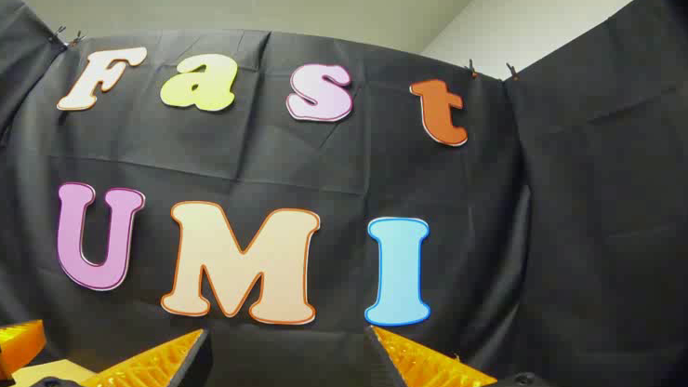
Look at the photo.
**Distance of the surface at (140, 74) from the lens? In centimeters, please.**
Approximately 66.1 cm

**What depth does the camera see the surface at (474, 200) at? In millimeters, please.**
Approximately 808 mm

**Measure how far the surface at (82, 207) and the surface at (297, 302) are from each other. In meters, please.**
Approximately 0.576 m

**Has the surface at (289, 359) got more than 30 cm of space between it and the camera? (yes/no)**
Yes

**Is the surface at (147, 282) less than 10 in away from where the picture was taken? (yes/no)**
No

